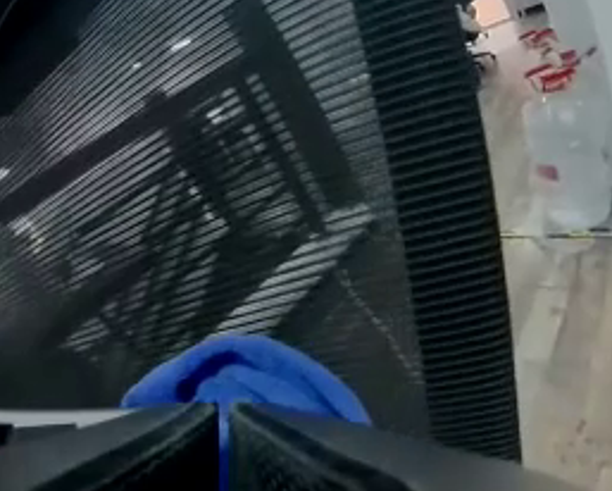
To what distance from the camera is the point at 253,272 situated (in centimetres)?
20.2

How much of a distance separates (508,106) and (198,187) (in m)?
2.800

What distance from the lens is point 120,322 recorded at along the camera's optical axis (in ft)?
0.727

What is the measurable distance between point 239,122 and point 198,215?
5.7 cm

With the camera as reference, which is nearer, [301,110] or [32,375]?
[301,110]

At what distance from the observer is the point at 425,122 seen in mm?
145

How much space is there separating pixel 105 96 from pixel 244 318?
0.154 metres

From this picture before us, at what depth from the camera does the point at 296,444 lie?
0.259ft

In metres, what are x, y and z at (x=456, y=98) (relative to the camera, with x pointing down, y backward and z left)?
(-0.055, -0.133, -0.059)

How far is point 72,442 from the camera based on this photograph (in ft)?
0.197

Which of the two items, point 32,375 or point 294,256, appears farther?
point 32,375

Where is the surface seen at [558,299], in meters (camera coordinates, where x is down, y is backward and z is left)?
(0.160, -1.009, -0.753)

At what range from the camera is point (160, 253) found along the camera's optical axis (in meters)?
0.204

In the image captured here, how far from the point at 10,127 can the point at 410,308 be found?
273 mm

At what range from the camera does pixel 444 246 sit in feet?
0.515

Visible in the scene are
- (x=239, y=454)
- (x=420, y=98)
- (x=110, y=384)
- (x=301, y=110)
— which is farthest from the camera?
(x=110, y=384)

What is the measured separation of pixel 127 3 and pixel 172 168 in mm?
97

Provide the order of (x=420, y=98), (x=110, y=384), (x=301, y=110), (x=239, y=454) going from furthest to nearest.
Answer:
(x=110, y=384) > (x=301, y=110) > (x=420, y=98) > (x=239, y=454)

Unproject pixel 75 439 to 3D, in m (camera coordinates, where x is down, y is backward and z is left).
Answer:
(0.042, -0.061, 0.047)

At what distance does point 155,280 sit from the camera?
21.0 cm

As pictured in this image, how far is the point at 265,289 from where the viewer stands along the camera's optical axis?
0.667 feet

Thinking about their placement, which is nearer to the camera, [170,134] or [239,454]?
[239,454]

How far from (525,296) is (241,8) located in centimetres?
120.0
